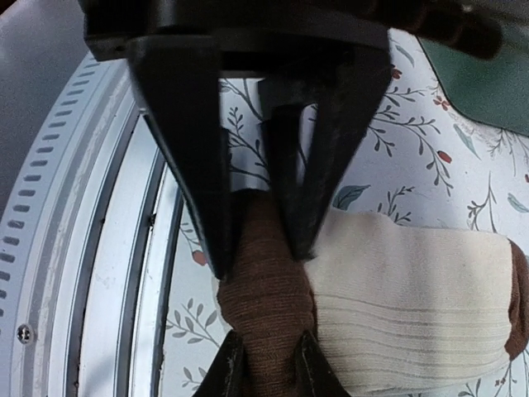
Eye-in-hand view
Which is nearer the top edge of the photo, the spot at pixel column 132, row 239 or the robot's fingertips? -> The spot at pixel column 132, row 239 is closer to the top edge than the robot's fingertips.
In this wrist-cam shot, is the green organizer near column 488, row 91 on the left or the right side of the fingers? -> Right, judging by the image.
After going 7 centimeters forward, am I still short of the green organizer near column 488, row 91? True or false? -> true
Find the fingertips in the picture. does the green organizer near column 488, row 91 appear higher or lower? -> In the picture, the green organizer near column 488, row 91 appears higher than the fingertips.
